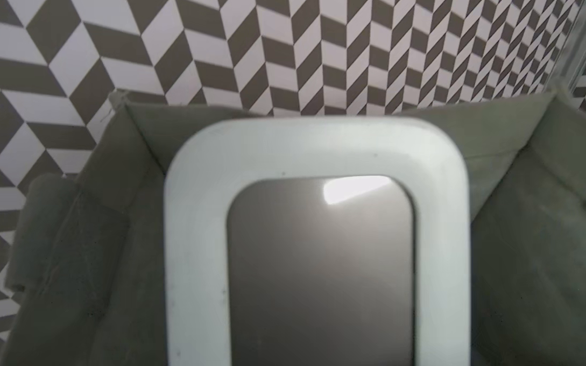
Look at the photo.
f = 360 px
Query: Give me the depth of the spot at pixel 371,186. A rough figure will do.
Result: around 8 centimetres
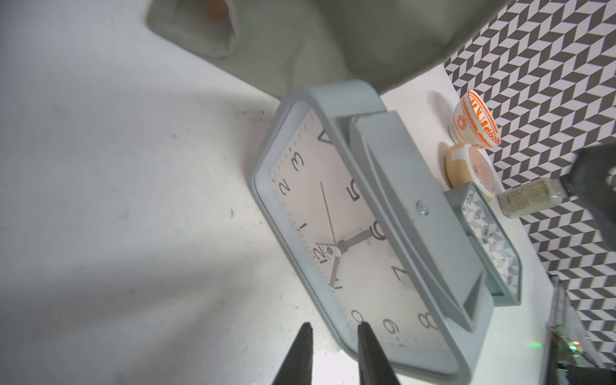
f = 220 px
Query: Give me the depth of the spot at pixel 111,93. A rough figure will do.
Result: around 13 centimetres
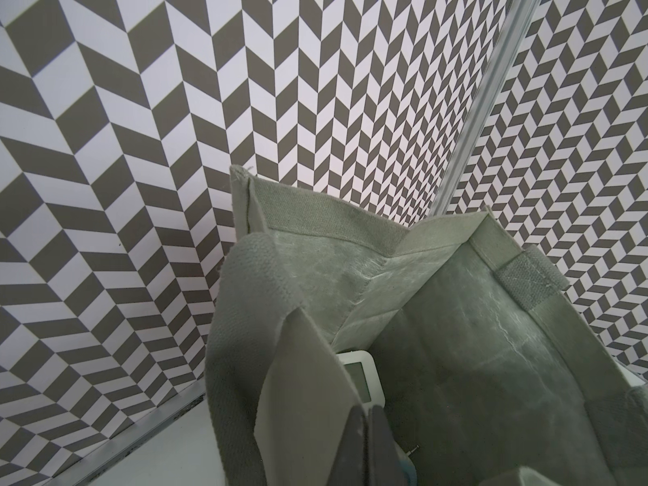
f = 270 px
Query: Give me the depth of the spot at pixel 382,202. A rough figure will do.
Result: around 50 centimetres
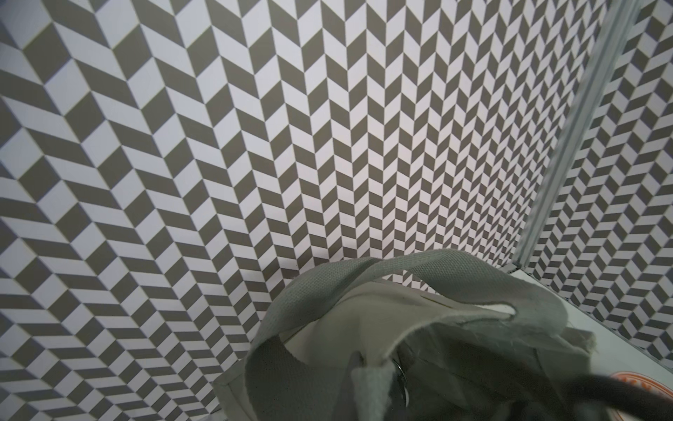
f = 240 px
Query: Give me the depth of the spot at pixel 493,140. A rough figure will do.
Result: around 42 centimetres
